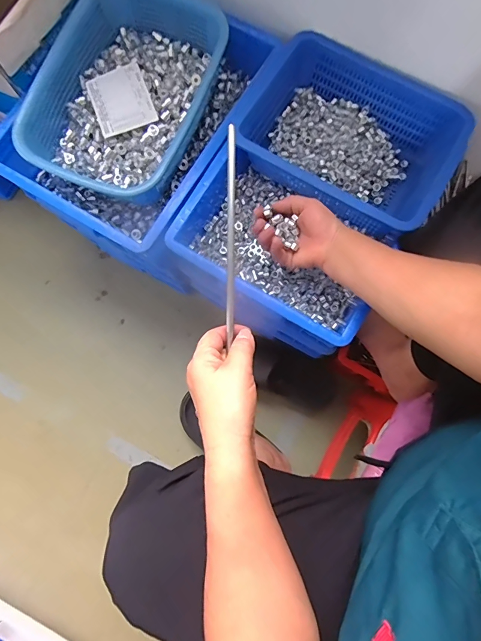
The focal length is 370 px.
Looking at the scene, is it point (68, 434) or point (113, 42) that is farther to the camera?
point (68, 434)

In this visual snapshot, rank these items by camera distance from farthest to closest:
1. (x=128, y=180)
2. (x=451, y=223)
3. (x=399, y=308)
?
(x=128, y=180), (x=451, y=223), (x=399, y=308)

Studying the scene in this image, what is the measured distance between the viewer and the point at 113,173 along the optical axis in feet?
1.95

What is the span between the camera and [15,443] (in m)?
0.80

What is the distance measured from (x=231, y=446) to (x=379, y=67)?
1.963ft

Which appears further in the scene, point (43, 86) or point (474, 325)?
point (43, 86)

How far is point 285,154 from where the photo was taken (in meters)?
0.62

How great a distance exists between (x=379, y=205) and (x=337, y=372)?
331 mm

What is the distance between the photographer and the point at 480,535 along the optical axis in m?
0.21

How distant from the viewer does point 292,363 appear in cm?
75.9

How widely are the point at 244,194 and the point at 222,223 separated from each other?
2.44 inches

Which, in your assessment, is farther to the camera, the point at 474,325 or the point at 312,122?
the point at 312,122

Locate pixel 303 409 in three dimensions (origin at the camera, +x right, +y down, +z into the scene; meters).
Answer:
(0.135, 0.193, 0.794)

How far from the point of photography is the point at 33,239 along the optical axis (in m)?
0.91

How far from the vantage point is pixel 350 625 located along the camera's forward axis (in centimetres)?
25.0

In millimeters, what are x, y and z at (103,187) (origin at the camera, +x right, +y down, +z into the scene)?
(-195, -188, 538)

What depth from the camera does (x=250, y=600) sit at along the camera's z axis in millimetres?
285

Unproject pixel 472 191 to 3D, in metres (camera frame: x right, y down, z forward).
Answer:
(0.277, -0.153, 0.441)

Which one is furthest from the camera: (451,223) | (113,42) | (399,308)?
(113,42)

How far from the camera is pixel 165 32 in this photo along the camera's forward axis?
25.70 inches

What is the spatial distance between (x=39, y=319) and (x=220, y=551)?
70.3 centimetres

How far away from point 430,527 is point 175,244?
1.442 ft

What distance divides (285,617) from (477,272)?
0.35 m
